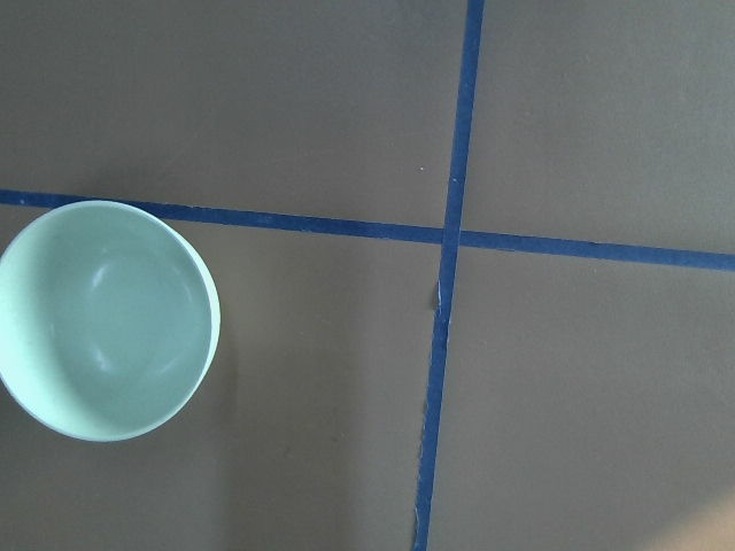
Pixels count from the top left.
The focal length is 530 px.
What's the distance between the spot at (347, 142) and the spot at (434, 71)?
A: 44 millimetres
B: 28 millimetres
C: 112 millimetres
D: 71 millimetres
D

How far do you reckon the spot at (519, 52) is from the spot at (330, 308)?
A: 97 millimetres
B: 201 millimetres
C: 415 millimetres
B

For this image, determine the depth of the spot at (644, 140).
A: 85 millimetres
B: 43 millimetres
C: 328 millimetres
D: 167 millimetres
C

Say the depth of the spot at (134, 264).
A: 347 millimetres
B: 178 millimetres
A

